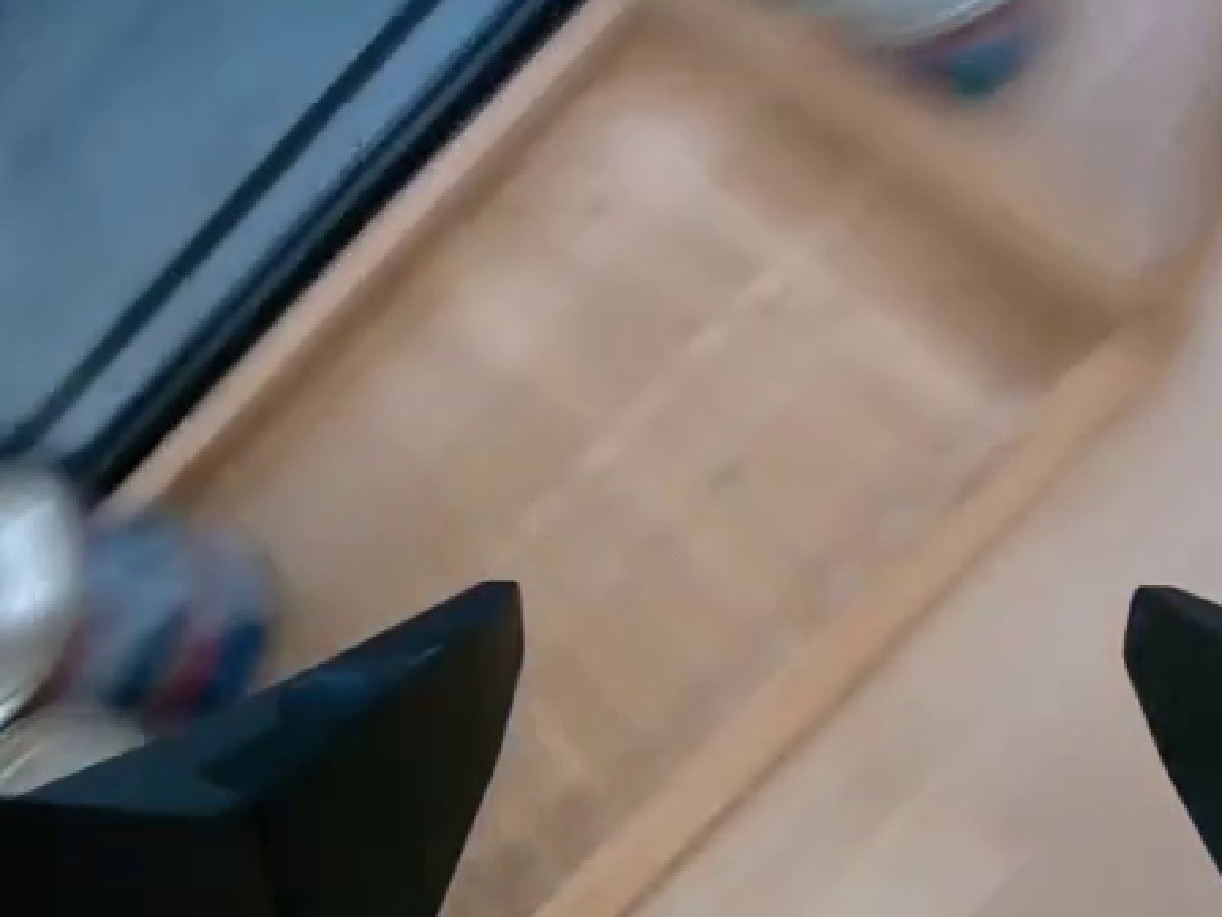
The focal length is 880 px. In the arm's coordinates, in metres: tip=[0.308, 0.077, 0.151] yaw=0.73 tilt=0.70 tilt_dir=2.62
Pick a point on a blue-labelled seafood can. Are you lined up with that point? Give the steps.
Blue-labelled seafood can: at (956, 25)
Where the gripper would land if lowered straight down: (894, 700)
Error right in the picture ≈ 0.035 m
Error up in the picture ≈ 0.195 m
Picture right, in the arm's axes = (cos(yaw), sin(yaw)) = (cos(0.73), sin(0.73)) = (0.745, 0.667)
Picture up, in the arm's axes = (-sin(yaw), cos(yaw)) = (-0.667, 0.745)
Move = error right × picture right + error up × picture up = 0.035 × (0.745, 0.667) + 0.195 × (-0.667, 0.745) = (-0.104, 0.169) m
Target = tip + move = (0.308, 0.077) + (-0.104, 0.169) = (0.204, 0.246) m
Distance to move = √((-0.104)² + 0.169²) = 0.198 m
Lined up (within 0.02 m)? 0.198 ≥ 0.02, so no
